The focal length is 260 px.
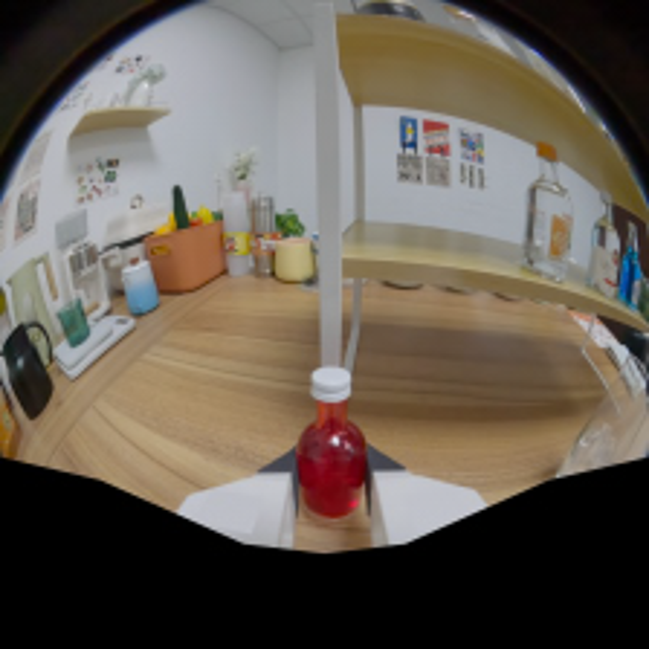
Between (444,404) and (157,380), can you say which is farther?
(157,380)

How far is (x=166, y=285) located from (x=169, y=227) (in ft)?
0.468

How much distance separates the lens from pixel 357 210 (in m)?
0.283

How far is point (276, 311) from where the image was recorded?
43.4 cm

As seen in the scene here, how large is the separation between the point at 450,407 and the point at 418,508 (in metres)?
0.200

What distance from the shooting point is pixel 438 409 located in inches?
9.05

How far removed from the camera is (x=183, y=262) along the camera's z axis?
19.37 inches

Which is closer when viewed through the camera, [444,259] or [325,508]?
[325,508]

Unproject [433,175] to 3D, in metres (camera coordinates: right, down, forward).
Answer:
(0.799, -1.114, 1.494)

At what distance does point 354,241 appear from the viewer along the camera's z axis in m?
0.161

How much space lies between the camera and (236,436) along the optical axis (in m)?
0.208

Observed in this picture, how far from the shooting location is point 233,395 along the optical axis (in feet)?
0.835

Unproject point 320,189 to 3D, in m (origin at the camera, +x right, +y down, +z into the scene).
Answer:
(-0.002, -0.063, 0.106)

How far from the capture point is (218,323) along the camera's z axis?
15.85 inches

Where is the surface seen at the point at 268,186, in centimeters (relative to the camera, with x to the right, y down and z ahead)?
(-40.9, -100.9, 160.1)

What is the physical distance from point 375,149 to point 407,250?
187.0 centimetres

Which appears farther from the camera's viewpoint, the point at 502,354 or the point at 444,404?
the point at 502,354

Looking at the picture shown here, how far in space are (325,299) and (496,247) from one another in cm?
18.2

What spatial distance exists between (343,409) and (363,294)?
0.415m

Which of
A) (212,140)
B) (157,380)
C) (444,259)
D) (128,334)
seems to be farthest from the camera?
(212,140)

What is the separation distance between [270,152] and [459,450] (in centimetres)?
200.9

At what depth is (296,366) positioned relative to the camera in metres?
0.301

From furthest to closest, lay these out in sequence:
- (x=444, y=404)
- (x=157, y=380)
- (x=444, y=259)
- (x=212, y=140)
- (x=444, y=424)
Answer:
(x=212, y=140) > (x=157, y=380) > (x=444, y=404) > (x=444, y=424) > (x=444, y=259)
